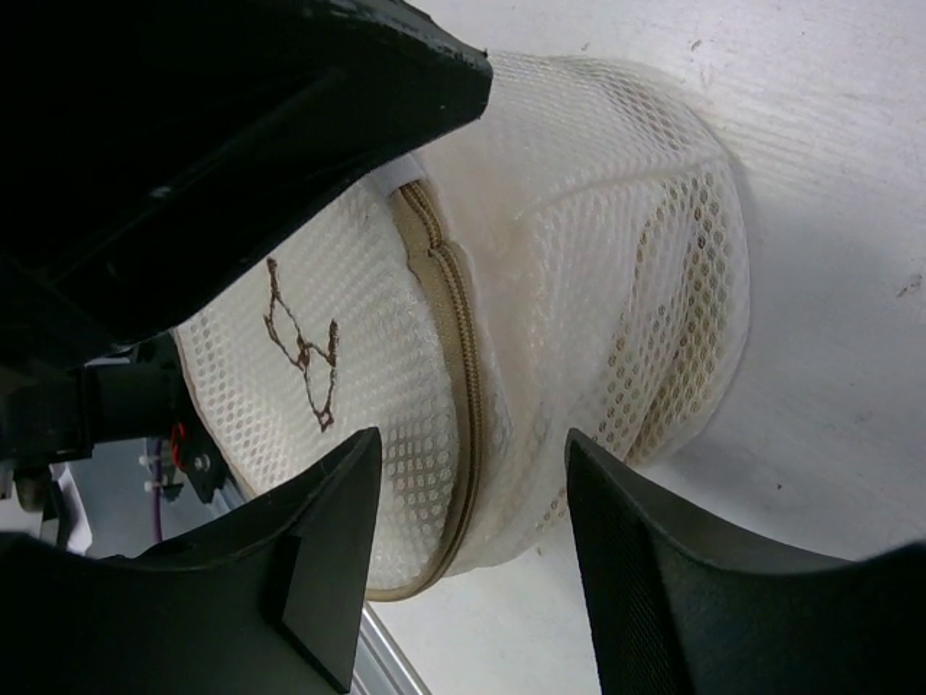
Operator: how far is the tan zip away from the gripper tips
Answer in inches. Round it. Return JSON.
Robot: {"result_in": 2}
